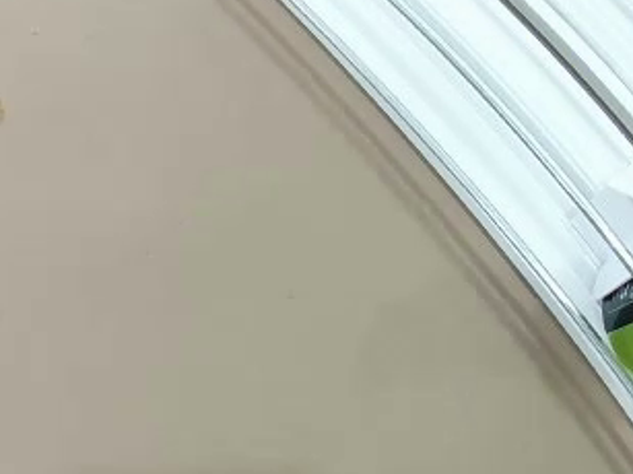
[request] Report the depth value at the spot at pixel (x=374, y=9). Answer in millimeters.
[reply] 279 millimeters
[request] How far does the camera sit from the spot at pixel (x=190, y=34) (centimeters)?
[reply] 28.4 centimeters
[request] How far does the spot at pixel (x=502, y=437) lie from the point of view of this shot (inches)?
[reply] 9.6 inches
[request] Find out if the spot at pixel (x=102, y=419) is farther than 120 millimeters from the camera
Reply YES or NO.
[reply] YES
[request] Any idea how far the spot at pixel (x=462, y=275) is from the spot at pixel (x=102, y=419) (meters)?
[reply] 0.135 meters
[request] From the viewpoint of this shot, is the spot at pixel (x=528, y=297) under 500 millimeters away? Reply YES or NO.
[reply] YES
